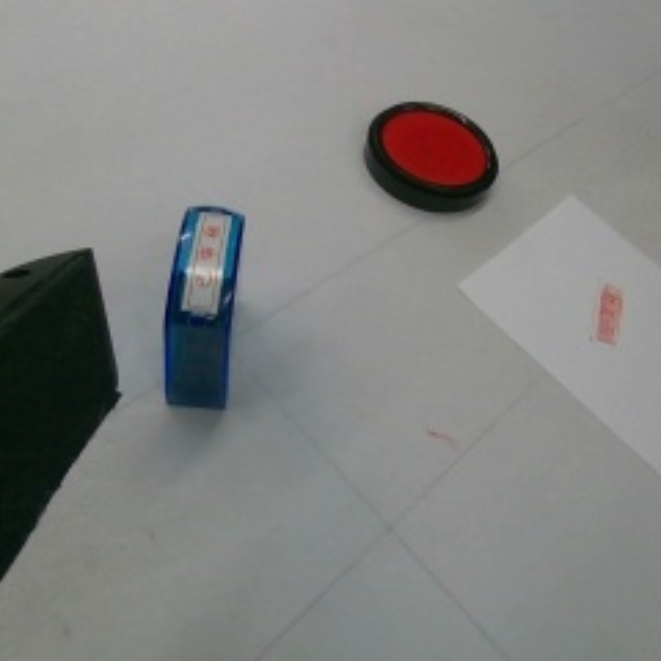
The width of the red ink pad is 6.6 centimeters.
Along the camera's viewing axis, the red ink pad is 29.7 centimeters out.
